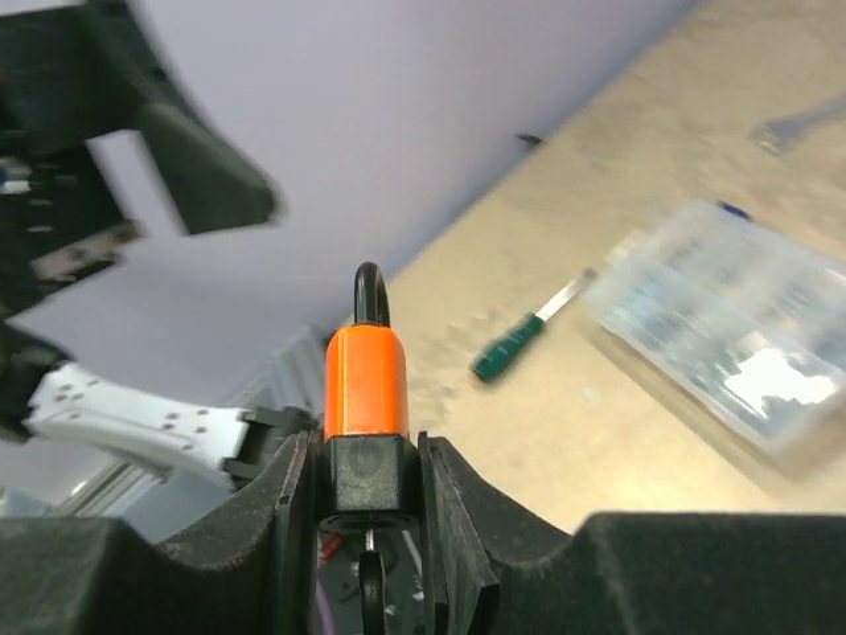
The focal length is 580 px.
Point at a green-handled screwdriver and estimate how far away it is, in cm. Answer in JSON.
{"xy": [504, 349], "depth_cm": 56.7}
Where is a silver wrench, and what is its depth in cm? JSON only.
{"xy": [776, 132], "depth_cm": 53.7}
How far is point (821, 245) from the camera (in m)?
0.454
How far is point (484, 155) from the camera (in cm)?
76.8
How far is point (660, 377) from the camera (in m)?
0.475
